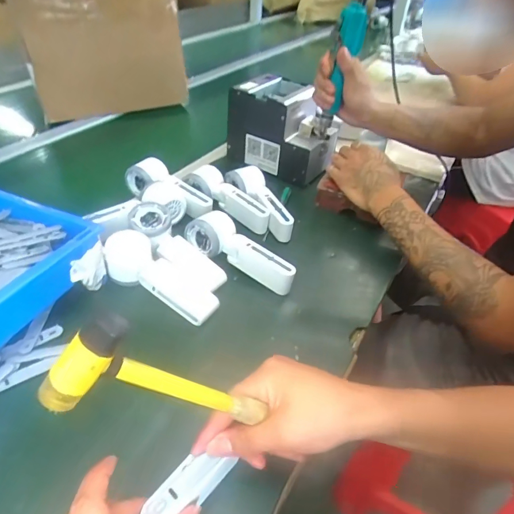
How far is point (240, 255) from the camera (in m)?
0.527
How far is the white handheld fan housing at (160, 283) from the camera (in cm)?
51.0
